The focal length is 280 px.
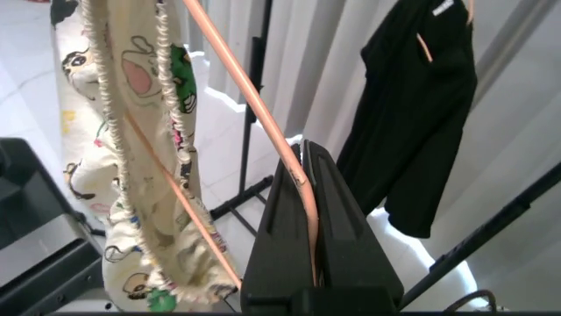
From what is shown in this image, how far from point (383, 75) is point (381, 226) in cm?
86.4

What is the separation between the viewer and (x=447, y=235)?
1.173m

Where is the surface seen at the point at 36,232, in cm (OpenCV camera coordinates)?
(-32.8, 10.0, 37.3)

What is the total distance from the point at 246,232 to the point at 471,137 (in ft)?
2.988

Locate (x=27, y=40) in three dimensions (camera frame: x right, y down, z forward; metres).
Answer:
(-1.646, -0.766, 1.807)

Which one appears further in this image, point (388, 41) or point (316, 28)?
point (316, 28)

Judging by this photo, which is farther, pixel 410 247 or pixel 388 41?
pixel 410 247

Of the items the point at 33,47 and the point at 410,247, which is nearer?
the point at 410,247

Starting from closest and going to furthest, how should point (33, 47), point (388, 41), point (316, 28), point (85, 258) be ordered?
point (85, 258)
point (388, 41)
point (316, 28)
point (33, 47)

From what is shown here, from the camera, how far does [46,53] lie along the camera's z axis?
1.751m

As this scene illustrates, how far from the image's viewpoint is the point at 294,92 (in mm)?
1394

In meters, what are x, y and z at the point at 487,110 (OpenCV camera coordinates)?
(0.660, -0.151, 0.877)

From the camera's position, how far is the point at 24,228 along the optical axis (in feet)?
1.249

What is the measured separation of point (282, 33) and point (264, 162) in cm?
62.9

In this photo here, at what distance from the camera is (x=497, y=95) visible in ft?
2.745

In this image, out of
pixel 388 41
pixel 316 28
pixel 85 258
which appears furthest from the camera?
pixel 316 28

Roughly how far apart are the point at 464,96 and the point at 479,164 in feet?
2.454

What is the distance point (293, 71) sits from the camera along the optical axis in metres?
1.338

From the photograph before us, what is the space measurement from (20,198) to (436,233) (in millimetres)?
1359

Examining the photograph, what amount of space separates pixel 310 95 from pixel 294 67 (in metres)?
0.166

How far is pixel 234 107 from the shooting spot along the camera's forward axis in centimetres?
172.3

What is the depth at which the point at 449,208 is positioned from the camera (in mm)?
1134

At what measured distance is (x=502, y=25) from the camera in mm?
747
